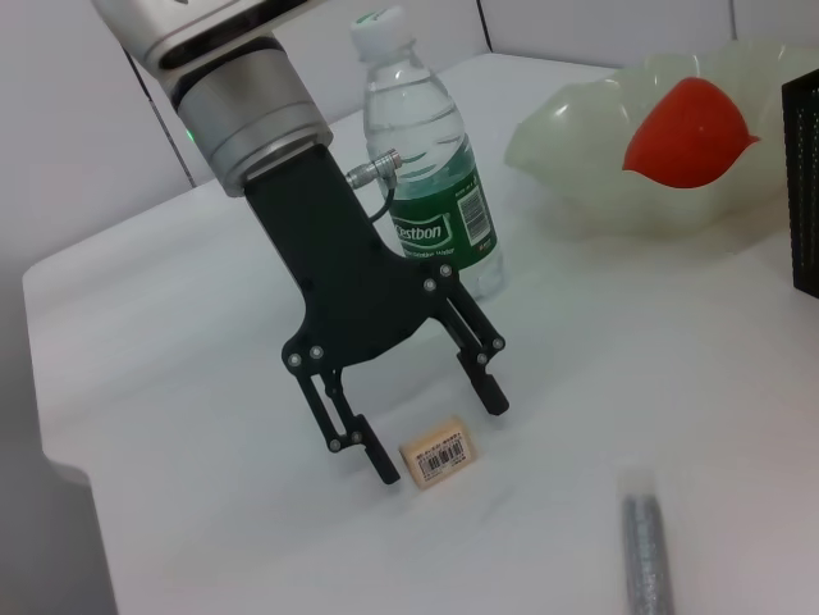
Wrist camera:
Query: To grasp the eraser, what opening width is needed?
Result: 3.2 cm
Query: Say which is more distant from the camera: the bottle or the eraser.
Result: The bottle
